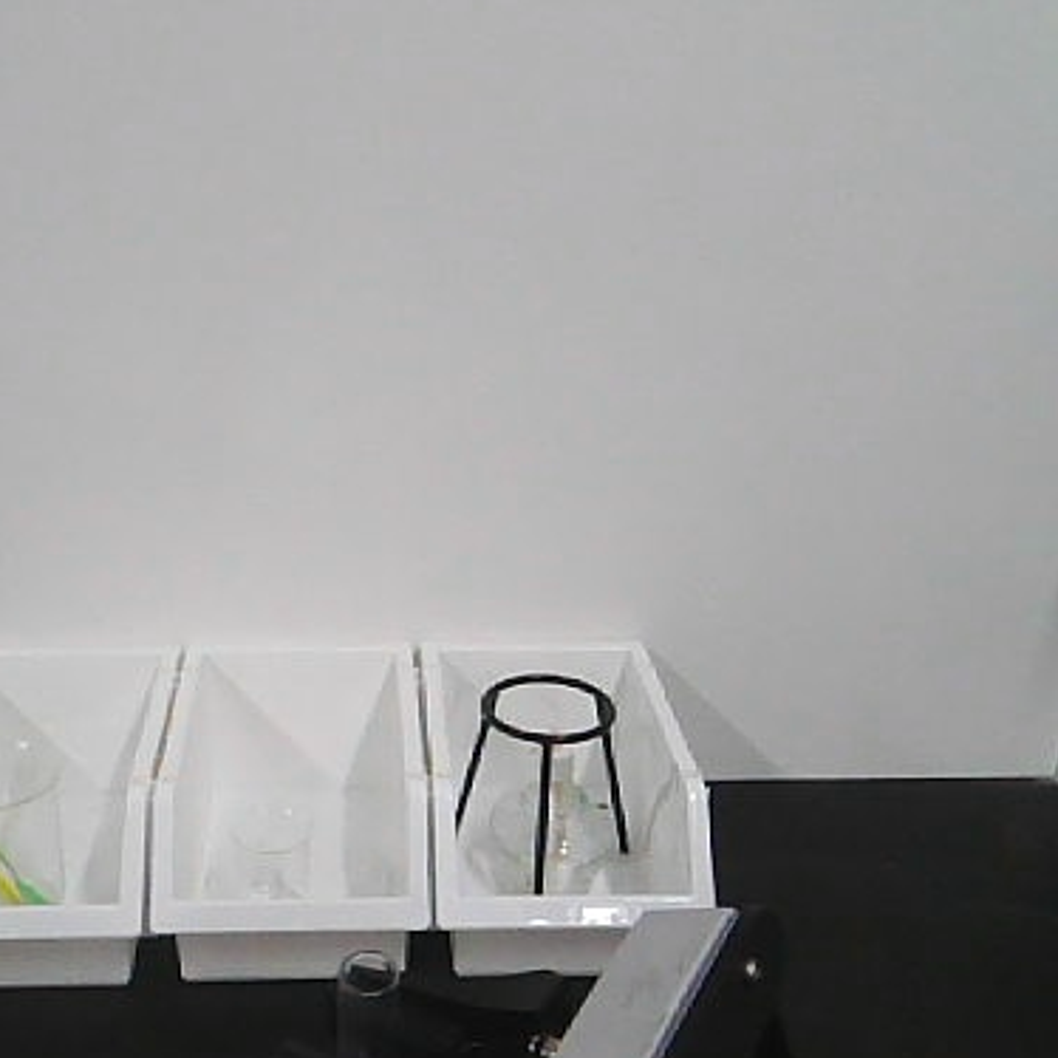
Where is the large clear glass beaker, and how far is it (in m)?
(4, 793), 0.960 m
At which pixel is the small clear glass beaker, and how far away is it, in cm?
(278, 838), 91.7 cm
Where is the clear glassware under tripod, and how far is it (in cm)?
(496, 841), 92.0 cm
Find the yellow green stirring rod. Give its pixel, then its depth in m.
(12, 884), 0.864 m
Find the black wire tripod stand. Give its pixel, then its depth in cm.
(550, 711), 95.8 cm
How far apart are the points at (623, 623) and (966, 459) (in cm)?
24.8
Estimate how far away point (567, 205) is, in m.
0.84
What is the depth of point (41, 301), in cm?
85.0
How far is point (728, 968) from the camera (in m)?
0.33
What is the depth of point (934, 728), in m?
1.00
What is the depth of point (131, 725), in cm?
95.2
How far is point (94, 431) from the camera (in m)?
0.88
